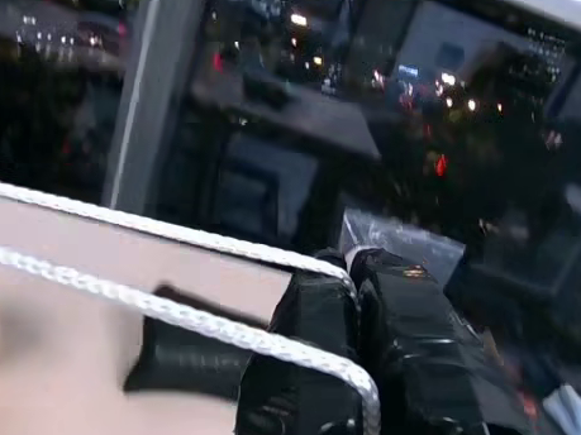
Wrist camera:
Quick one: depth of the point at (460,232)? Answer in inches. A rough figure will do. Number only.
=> 39
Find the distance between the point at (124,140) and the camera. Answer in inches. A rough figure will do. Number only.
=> 31
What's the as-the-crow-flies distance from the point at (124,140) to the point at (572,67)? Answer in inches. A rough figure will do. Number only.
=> 31
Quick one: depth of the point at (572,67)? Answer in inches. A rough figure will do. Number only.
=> 34
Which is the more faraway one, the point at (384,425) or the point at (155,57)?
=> point at (155,57)
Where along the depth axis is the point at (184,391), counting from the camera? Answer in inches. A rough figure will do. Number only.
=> 16
